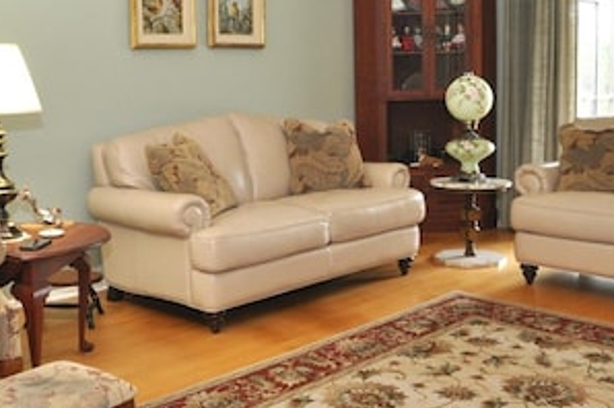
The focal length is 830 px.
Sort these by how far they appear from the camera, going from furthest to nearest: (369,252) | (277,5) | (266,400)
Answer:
(277,5)
(369,252)
(266,400)

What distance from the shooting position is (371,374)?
3356mm

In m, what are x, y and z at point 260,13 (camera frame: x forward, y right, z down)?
(5.36, -0.31, -1.24)

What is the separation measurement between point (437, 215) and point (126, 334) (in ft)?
9.66

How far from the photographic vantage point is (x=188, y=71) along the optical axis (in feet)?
16.4

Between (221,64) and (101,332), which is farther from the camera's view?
(221,64)

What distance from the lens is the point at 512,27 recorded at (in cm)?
617

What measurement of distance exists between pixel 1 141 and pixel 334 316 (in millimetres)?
1810

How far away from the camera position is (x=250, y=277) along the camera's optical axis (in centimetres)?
397

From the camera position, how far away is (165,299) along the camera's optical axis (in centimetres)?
414

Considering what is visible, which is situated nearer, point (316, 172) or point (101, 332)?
point (101, 332)

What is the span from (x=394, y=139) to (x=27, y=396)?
4551mm

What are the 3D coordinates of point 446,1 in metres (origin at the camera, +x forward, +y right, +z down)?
(6.10, 1.00, -1.48)

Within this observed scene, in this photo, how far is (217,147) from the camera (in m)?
4.70

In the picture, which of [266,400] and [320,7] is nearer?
[266,400]

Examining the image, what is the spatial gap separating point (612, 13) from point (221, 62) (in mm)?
2822

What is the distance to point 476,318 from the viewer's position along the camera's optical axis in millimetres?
4103

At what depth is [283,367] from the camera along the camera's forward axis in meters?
3.42

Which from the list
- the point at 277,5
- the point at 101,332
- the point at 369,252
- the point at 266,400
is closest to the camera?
the point at 266,400

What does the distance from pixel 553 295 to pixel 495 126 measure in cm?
212

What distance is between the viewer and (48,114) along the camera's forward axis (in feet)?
14.0

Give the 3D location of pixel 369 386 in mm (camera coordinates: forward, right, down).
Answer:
(3229, 227, 682)

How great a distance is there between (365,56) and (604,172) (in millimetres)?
2040
